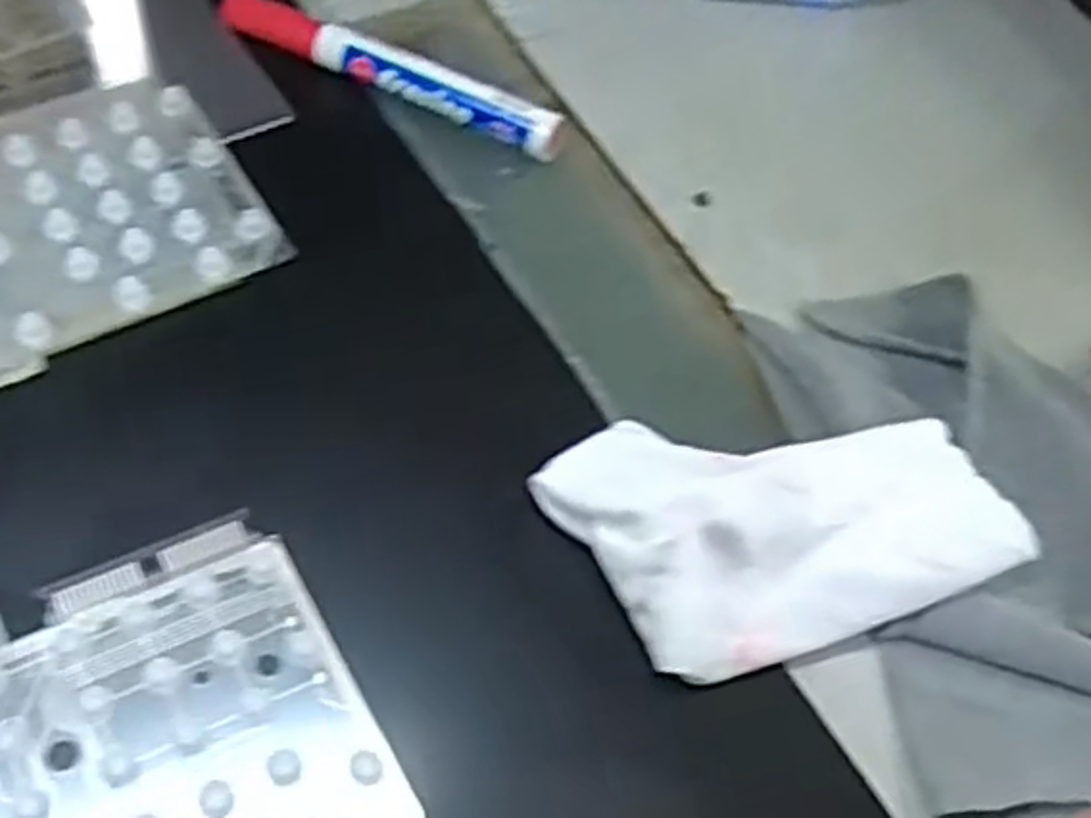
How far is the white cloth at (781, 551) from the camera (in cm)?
31.8
